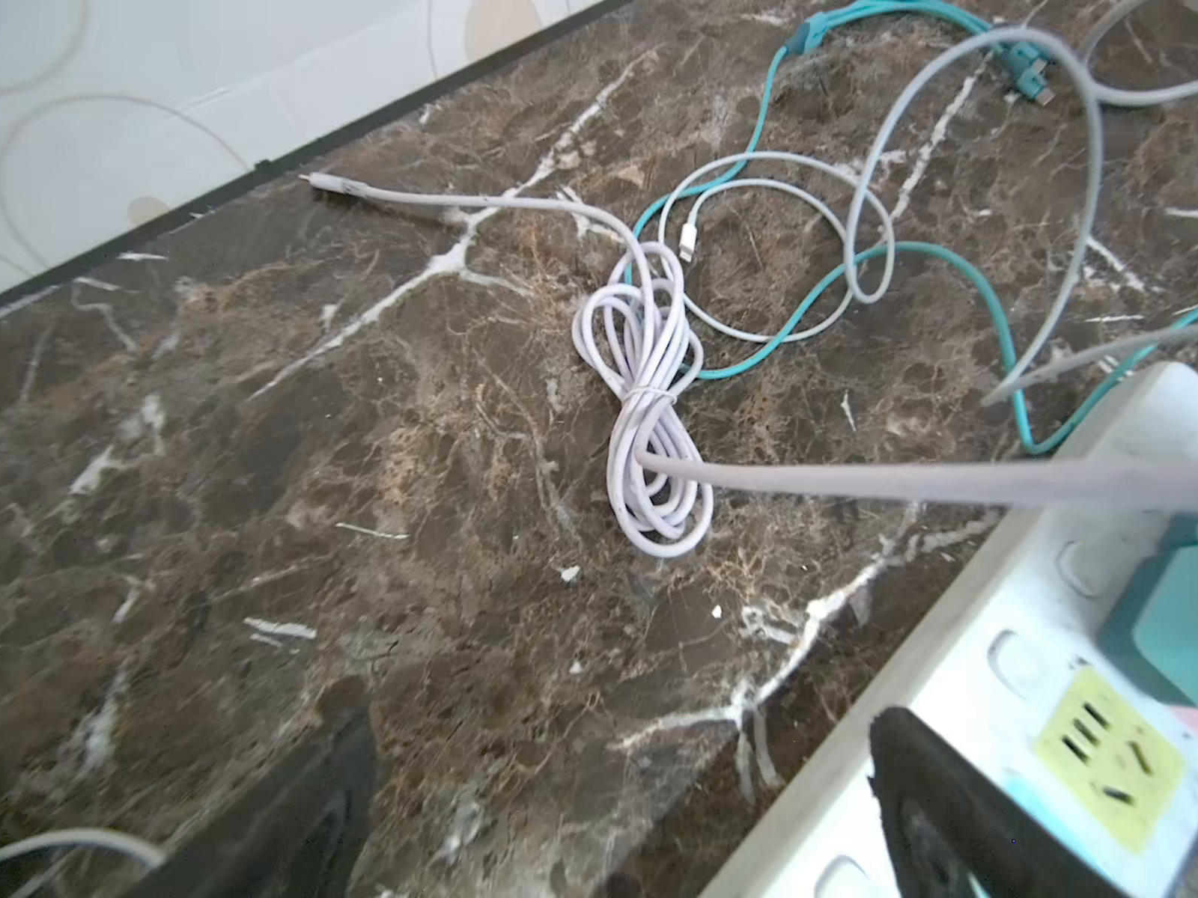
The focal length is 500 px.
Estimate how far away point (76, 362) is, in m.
0.21
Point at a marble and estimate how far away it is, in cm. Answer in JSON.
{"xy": [258, 462], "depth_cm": 20.0}
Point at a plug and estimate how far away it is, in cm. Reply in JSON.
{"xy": [1022, 57], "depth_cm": 30.3}
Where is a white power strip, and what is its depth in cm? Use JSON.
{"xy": [982, 668], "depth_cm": 15.6}
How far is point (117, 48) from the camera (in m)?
0.22
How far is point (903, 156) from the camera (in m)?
0.28
